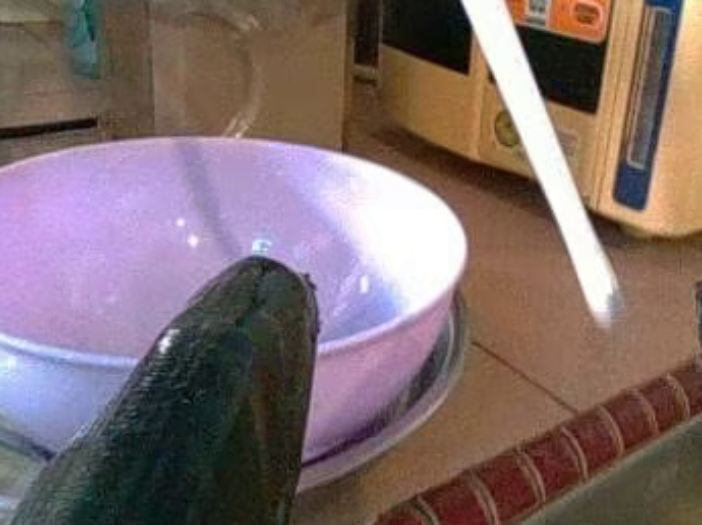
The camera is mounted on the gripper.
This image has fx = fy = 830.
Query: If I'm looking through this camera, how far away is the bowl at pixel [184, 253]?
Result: Roughly 281 mm.
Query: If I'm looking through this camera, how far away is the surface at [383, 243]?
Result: Roughly 268 mm.
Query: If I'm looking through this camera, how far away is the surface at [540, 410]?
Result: Roughly 273 mm.
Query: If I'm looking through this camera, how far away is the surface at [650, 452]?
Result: Roughly 275 mm.
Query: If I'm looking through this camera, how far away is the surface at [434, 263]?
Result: Roughly 238 mm.
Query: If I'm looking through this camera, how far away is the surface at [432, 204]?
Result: Roughly 253 mm.
